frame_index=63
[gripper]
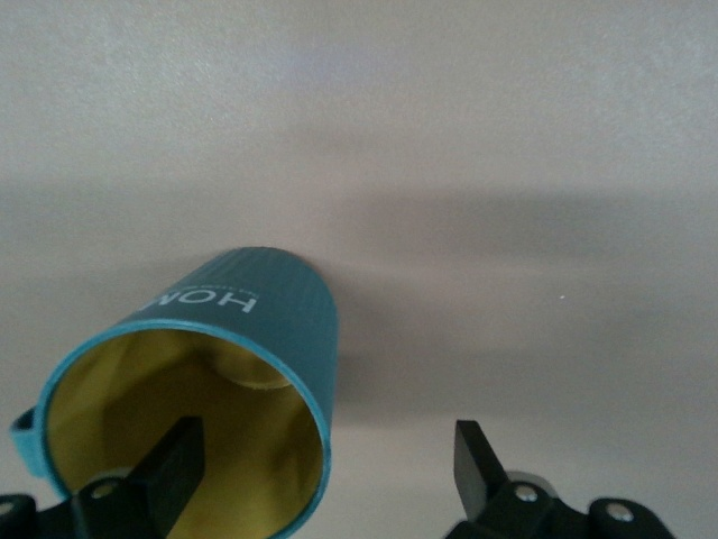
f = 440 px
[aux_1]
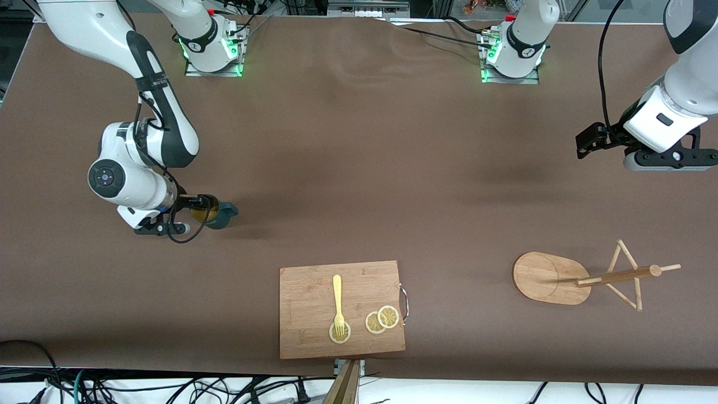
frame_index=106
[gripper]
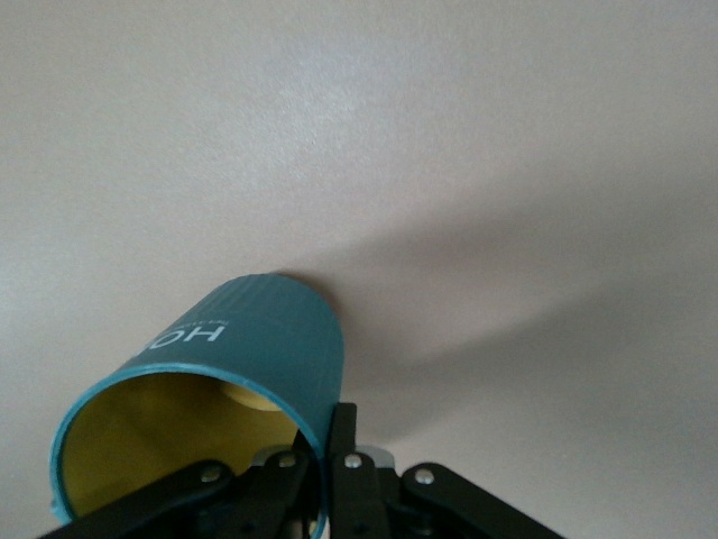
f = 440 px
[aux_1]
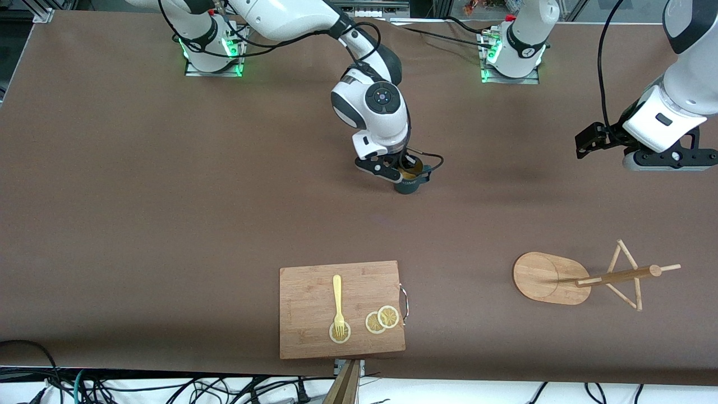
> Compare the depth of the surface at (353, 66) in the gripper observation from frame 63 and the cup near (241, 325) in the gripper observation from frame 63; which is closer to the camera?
The cup near (241, 325) in the gripper observation from frame 63 is closest.
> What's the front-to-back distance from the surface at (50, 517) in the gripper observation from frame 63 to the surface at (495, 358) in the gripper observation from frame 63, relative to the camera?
My estimate is 11.8 centimetres.
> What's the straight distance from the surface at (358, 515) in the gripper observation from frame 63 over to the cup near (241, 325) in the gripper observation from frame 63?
18.4 centimetres
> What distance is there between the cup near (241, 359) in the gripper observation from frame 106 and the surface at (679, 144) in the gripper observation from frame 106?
My estimate is 19.6 centimetres.
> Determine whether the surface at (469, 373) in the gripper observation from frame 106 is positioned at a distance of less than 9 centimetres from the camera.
No
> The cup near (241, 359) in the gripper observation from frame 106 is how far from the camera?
Approximately 12.3 centimetres.
